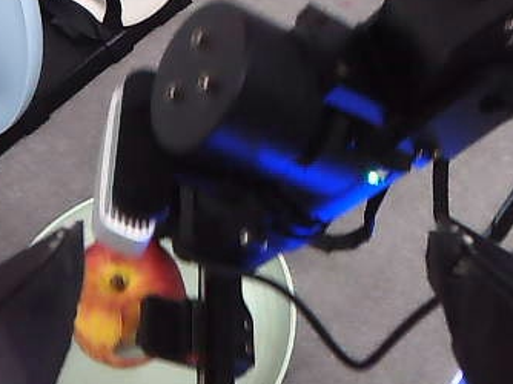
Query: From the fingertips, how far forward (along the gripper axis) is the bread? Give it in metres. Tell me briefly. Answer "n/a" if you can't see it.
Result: n/a
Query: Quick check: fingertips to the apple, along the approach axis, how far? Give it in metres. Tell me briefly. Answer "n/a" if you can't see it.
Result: 0.141 m in the pointing direction.
